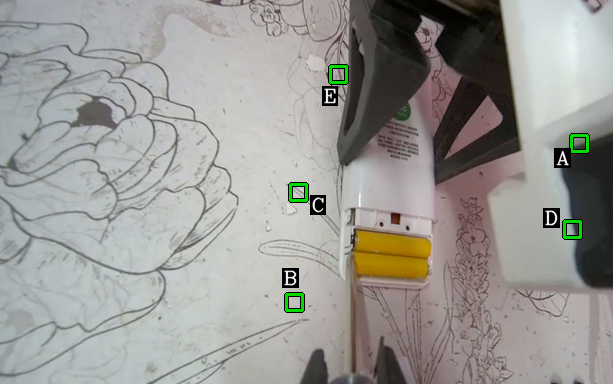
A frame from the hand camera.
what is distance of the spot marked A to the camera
63 millimeters
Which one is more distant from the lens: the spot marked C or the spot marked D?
the spot marked C
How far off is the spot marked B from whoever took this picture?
155 millimeters
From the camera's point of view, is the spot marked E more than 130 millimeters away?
yep
